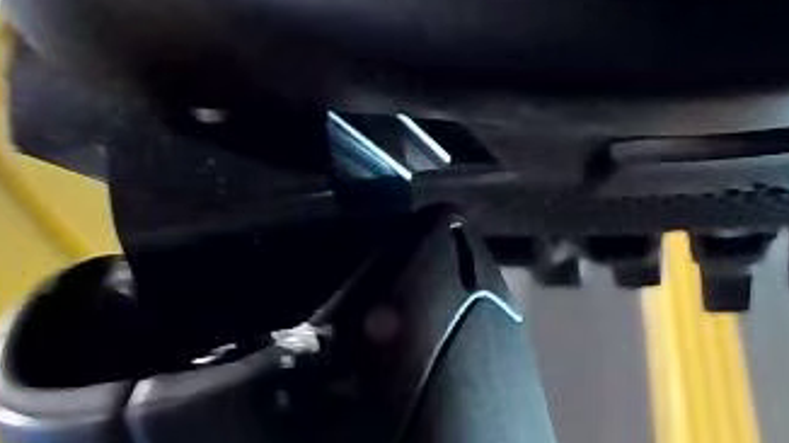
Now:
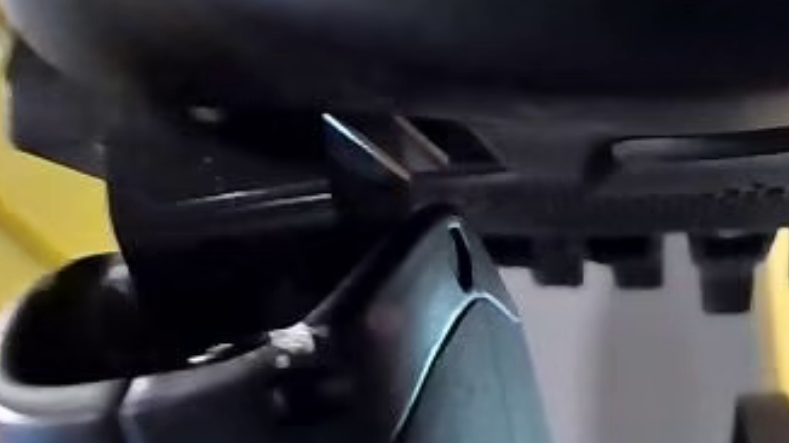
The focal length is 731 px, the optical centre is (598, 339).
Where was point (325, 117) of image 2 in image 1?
on the gripper
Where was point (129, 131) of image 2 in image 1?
on the gripper
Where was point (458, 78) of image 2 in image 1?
on the gripper
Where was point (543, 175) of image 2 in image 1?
on the gripper
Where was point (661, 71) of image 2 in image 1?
on the gripper
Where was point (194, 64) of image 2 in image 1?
on the gripper
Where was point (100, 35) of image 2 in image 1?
on the gripper
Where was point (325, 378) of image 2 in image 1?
on the gripper
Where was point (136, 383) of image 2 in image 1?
on the gripper
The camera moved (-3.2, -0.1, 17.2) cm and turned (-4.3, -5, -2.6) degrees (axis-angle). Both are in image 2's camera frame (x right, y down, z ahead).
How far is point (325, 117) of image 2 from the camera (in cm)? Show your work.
In image 1: it moves with the camera, so can't triangulate
Estimated depth ≈ 6.8 cm
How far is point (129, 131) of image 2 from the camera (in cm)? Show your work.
In image 1: it moves with the camera, so can't triangulate
Estimated depth ≈ 6.8 cm
